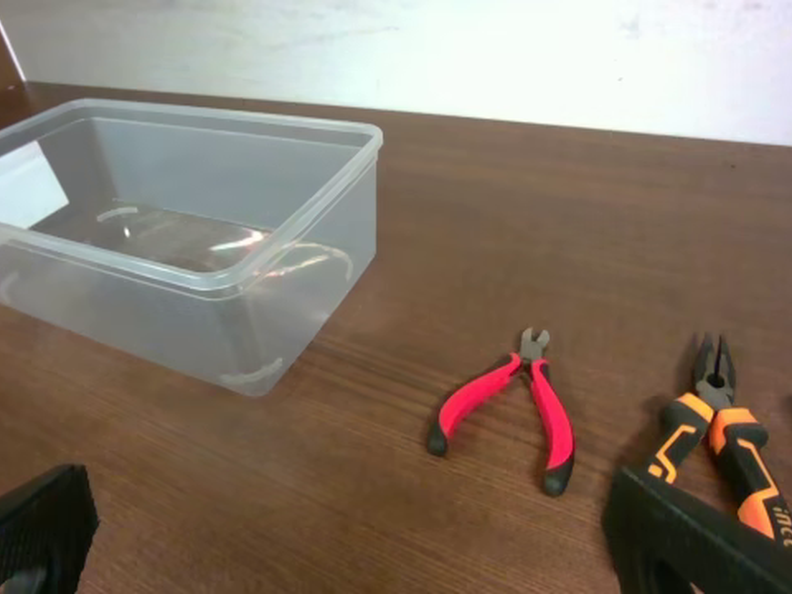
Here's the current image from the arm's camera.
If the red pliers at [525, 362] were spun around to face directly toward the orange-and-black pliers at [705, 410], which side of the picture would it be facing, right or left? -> Right.
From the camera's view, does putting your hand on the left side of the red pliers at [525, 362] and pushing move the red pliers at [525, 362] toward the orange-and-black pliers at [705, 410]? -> Yes.
